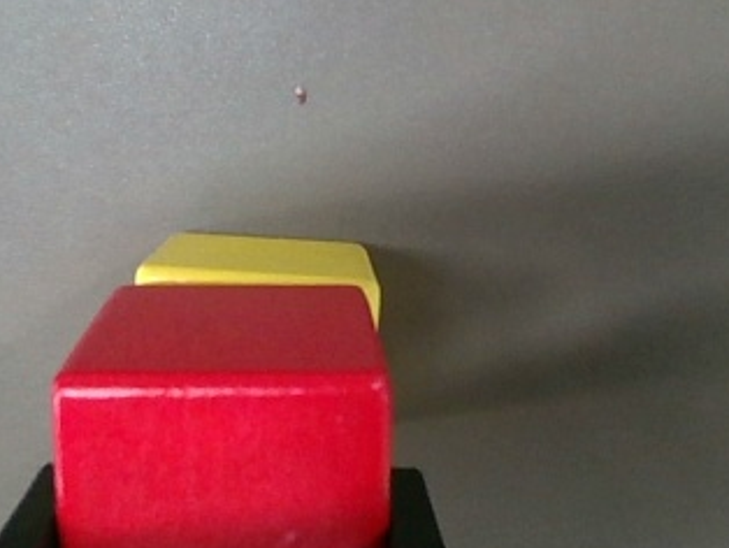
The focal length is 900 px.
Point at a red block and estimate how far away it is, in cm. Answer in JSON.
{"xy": [224, 409], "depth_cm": 12.7}
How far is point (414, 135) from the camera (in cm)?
21.3
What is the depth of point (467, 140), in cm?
21.3
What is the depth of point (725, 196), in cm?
21.4
